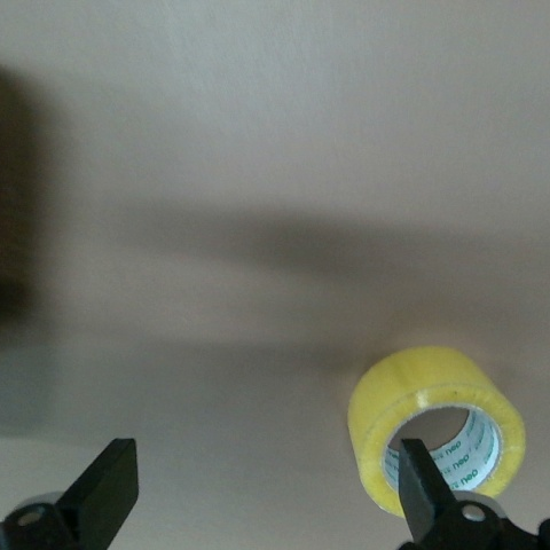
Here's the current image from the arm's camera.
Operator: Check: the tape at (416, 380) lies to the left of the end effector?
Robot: No
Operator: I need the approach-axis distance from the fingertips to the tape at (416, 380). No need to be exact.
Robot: About 11 cm
